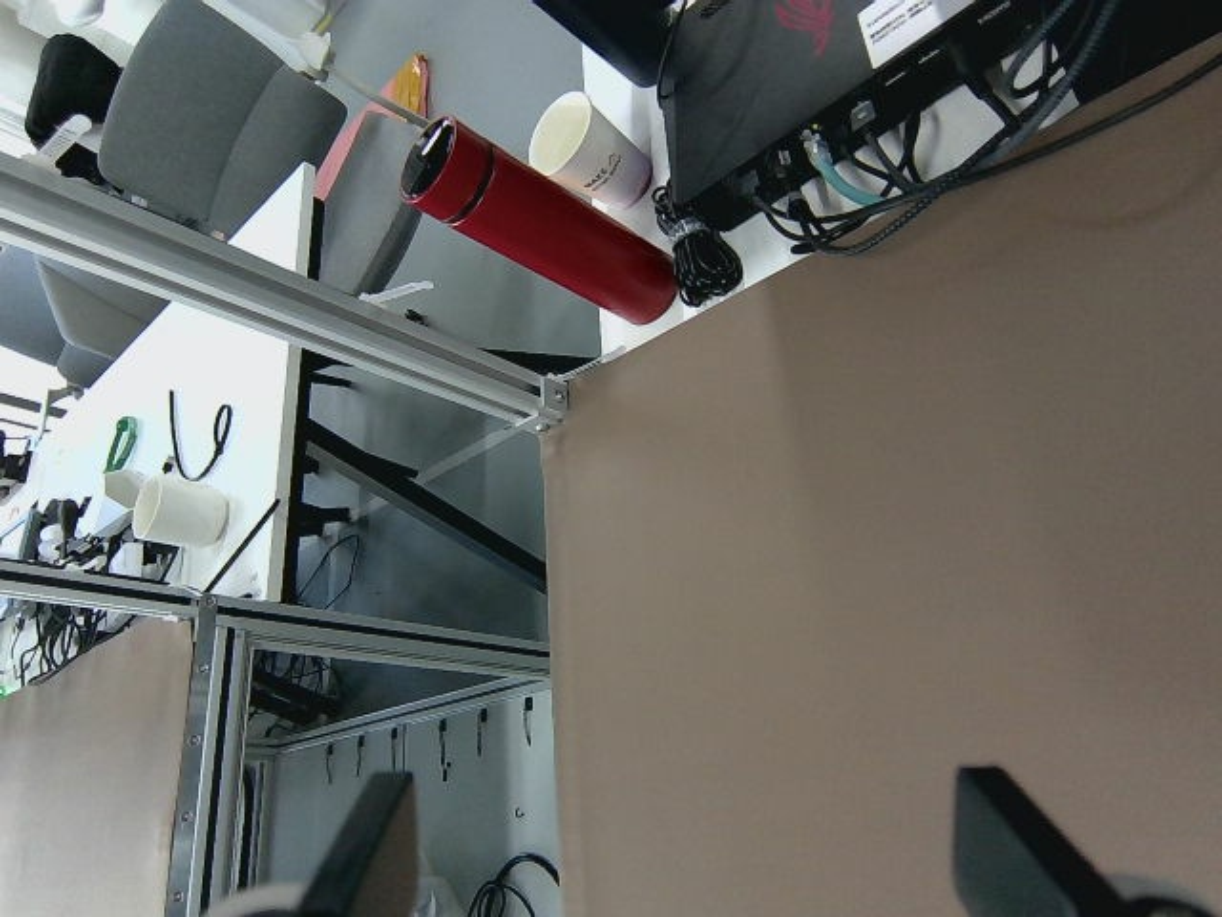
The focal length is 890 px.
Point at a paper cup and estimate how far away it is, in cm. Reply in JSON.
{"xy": [585, 148], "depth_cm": 75.3}
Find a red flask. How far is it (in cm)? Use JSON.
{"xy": [543, 222], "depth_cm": 66.9}
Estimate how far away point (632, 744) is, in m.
0.622
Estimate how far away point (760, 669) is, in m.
0.548
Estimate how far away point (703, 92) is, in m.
0.673
